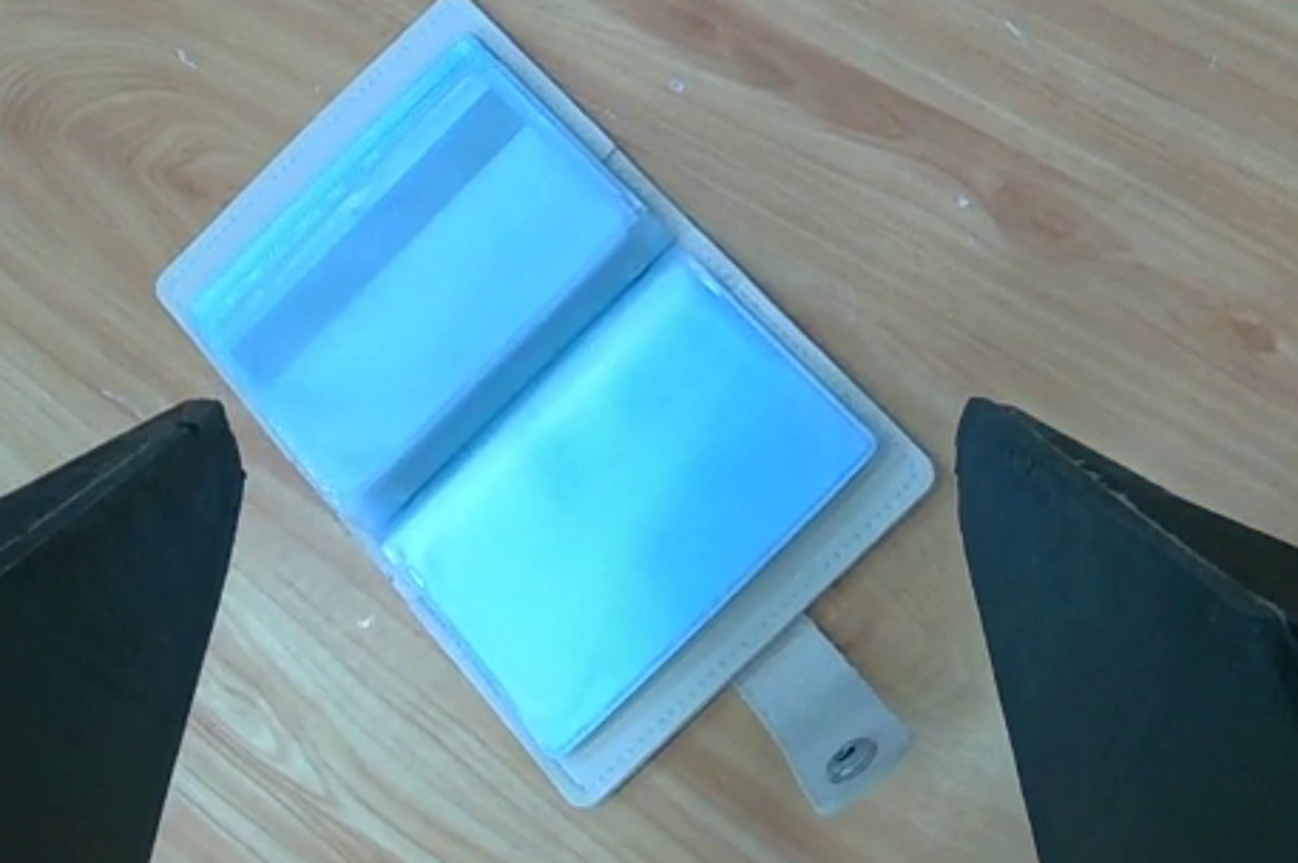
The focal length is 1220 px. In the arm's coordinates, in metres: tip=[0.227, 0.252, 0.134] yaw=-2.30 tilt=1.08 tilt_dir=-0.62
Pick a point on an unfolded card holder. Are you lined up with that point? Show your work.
Unfolded card holder: pixel (541, 384)
Going straight down, the gripper lands at: (684, 477)
Offset right in the image ≈ -0.031 m
Offset up in the image ≈ 0.020 m
Image right, in the arm's axes = (cos(yaw), sin(yaw)) = (cos(-2.30), sin(-2.30)) = (-0.666, -0.746)
Image up, in the arm's axes = (-sin(yaw), cos(yaw)) = (0.746, -0.666)
Move = offset right · image right + offset up · image up = -0.031 · (-0.666, -0.746) + 0.020 · (0.746, -0.666) = (0.036, 0.010) m
New position = tip + move = (0.227, 0.252) + (0.036, 0.010) = (0.263, 0.262) m
Length of the move = √(0.036² + 0.010²) = 0.037 m
Lined up (within 0.02 m)? 0.037 ≥ 0.02, so no
